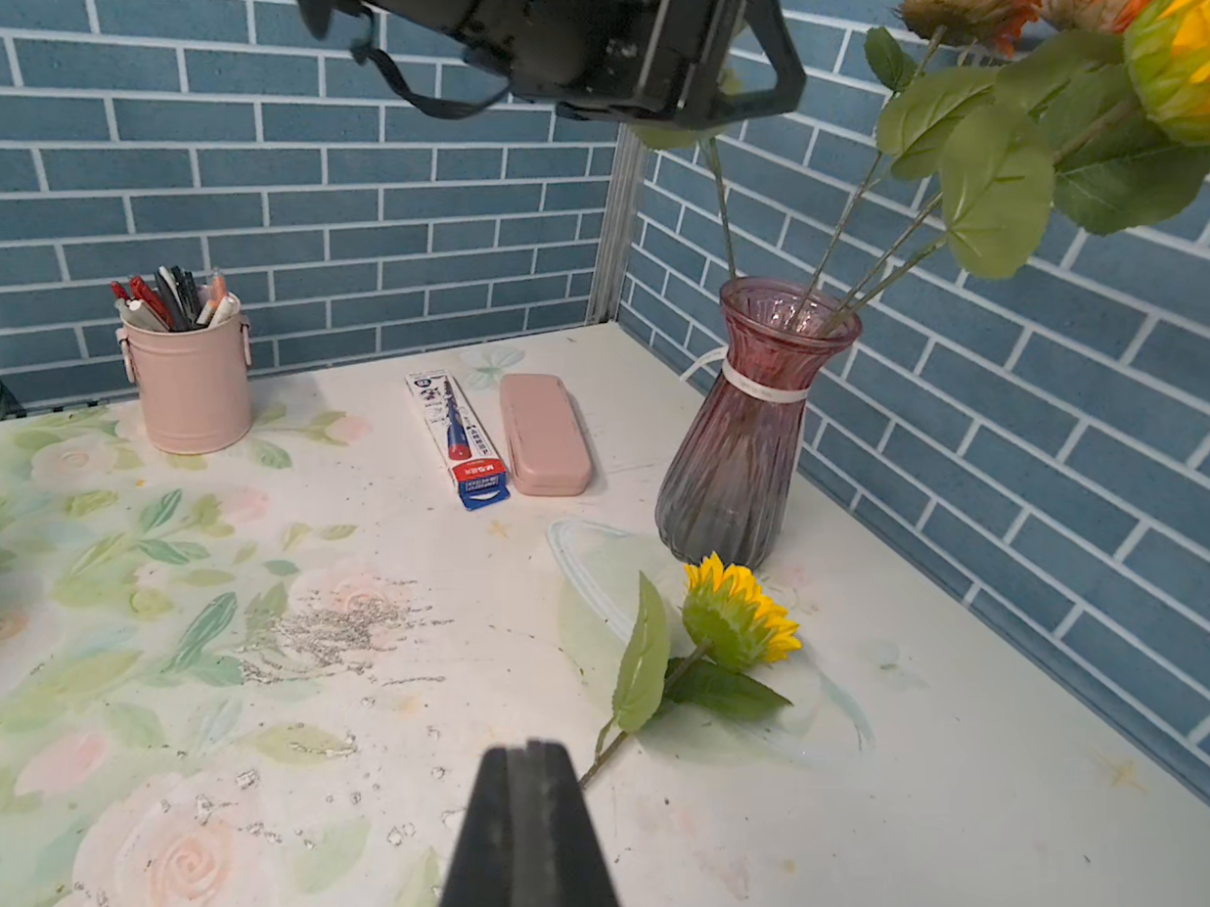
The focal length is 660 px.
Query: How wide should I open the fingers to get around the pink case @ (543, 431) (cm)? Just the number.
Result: 7.9
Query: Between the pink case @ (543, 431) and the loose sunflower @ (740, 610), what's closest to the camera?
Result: loose sunflower
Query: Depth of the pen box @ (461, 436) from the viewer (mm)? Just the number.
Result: 644
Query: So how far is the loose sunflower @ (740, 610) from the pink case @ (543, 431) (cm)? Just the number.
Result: 25.0
